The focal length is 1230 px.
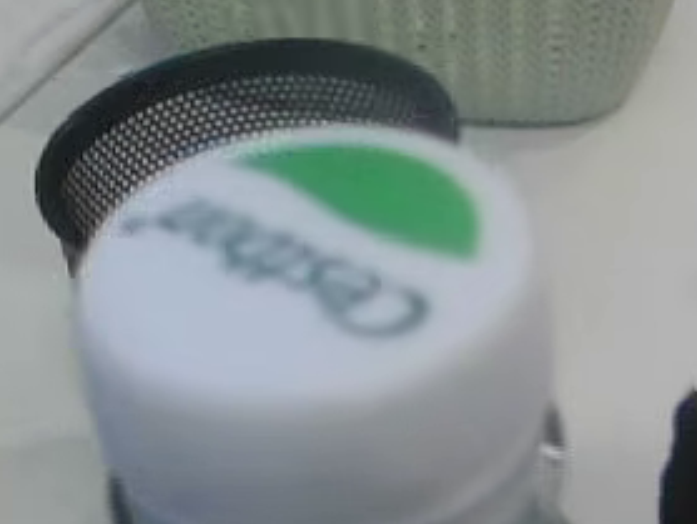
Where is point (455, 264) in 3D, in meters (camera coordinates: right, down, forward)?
(0.007, 0.000, 0.078)

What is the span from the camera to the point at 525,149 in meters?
0.415

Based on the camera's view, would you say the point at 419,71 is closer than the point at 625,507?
Yes

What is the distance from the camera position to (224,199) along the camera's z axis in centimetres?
8.6

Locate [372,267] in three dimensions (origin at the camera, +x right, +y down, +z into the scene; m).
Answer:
(0.001, 0.000, 0.078)

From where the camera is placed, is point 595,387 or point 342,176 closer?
point 342,176

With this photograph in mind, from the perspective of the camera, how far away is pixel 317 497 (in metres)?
0.073

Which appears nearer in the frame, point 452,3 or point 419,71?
point 419,71

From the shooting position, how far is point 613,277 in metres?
0.359

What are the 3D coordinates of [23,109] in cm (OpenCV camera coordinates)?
(-12.6, -5.9, 47.3)

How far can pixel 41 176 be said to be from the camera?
0.768ft

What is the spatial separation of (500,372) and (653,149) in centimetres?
34.7

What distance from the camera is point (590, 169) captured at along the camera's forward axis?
1.319 ft

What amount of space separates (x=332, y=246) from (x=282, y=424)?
14 millimetres

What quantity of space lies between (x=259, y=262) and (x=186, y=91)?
0.194 m

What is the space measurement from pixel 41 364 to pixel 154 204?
0.911 ft

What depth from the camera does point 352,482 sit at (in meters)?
0.073

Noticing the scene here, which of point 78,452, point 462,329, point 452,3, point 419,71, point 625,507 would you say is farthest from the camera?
point 452,3

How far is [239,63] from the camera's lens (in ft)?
0.883

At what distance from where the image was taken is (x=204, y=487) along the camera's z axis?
2.93 inches

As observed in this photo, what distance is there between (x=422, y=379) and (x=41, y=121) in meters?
0.413

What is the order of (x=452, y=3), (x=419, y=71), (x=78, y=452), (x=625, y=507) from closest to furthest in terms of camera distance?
(x=419, y=71) → (x=625, y=507) → (x=78, y=452) → (x=452, y=3)

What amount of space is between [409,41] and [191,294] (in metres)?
0.334
